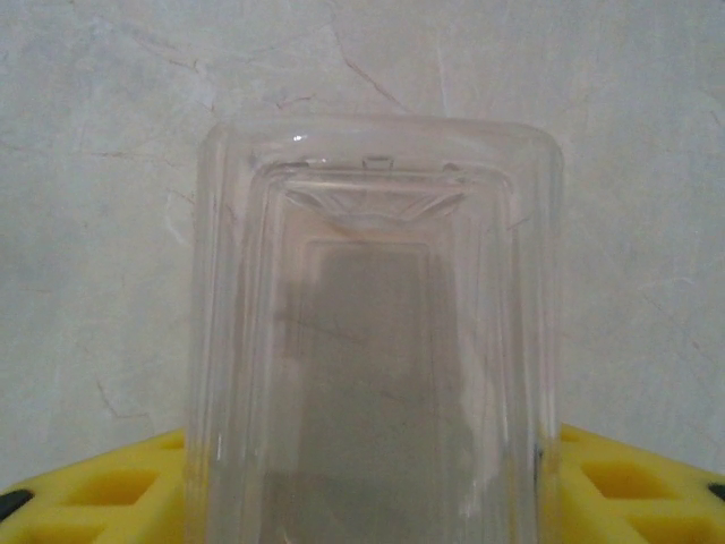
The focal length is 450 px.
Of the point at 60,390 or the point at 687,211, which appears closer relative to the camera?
the point at 60,390

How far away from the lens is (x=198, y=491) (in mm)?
67

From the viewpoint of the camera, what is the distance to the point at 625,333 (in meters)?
0.123

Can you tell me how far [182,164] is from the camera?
11.4 cm

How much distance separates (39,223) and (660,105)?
0.174 meters

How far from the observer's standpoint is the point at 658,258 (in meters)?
0.126

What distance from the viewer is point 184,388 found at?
0.110 m

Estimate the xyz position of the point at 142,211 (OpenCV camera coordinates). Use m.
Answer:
(-0.055, -0.016, 0.112)

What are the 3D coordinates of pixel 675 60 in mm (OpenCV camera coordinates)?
(95, -63, 131)

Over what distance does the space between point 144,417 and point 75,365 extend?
2.1 centimetres

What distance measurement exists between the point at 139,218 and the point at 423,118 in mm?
79

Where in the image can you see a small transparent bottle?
(374,340)

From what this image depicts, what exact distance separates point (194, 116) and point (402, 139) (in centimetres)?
5.5

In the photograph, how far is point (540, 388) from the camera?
0.117 m

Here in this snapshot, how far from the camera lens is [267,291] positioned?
0.372ft

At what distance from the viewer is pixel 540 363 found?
0.118 metres
